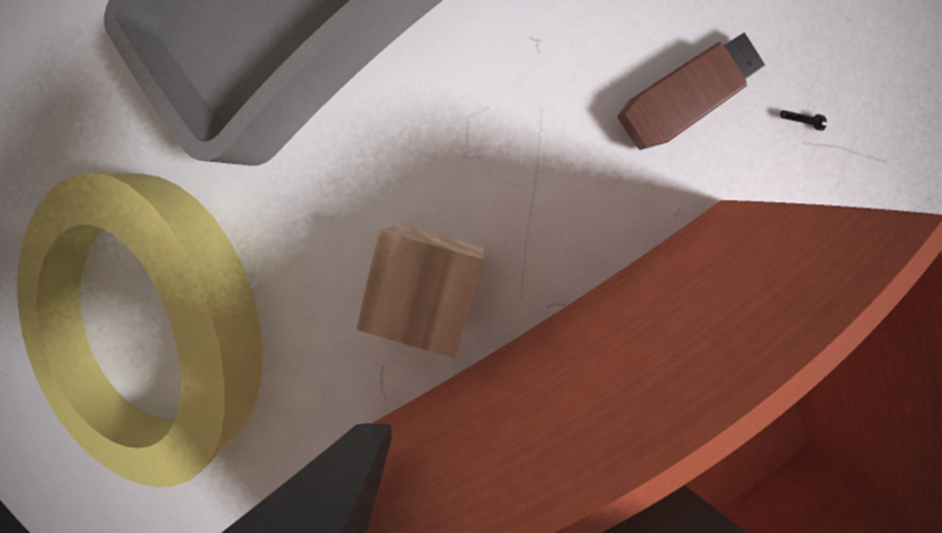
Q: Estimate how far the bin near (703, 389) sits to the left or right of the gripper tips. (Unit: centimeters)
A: 3.1 cm to the right.
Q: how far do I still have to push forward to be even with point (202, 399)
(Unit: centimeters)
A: 1.3 cm along the approach axis.
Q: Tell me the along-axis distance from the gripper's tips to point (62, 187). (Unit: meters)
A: 0.015 m.
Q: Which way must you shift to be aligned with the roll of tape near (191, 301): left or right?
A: I'm going with left.
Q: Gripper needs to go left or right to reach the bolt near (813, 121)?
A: My answer: right.
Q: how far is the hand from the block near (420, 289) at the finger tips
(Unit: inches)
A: roughly 1.3 in
